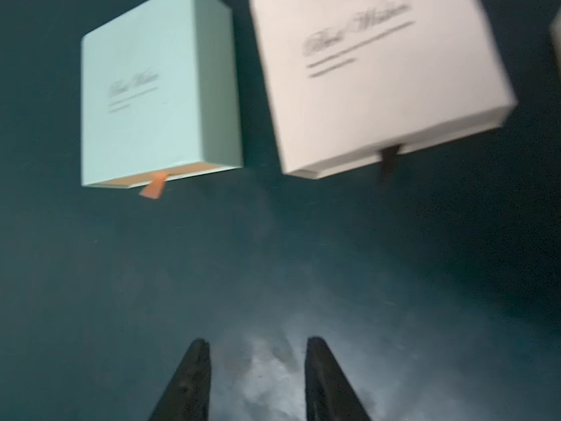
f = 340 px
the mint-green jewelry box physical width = 9.8 cm.
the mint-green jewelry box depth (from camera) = 17.8 cm.
